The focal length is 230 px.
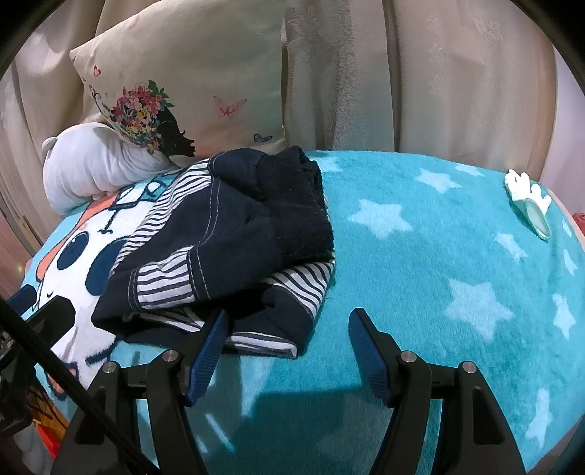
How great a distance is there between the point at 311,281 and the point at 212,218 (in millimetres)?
77

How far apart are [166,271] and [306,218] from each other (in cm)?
8.1

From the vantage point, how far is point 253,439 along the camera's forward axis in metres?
0.085

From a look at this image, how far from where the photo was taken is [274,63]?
19.1 centimetres

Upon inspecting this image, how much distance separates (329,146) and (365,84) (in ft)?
0.403

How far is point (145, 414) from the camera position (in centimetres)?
9.3

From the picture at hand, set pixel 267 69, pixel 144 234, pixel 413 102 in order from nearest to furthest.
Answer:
pixel 144 234, pixel 267 69, pixel 413 102

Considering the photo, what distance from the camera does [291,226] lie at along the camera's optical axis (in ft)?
0.378

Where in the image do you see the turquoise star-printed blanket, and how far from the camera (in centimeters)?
(439, 256), 14.7 centimeters

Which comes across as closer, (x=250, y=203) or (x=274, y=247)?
(x=274, y=247)

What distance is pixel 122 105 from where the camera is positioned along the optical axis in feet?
0.650

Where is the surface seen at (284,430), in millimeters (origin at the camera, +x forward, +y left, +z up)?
(87, 2, -91)

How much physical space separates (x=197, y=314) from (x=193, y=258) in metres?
0.036

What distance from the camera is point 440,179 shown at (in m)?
0.215

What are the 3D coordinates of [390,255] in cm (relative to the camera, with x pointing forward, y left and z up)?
(15.6, -7.6, -0.4)

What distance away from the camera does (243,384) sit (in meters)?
0.107

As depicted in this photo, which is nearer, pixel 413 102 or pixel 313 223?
pixel 313 223

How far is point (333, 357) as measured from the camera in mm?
111
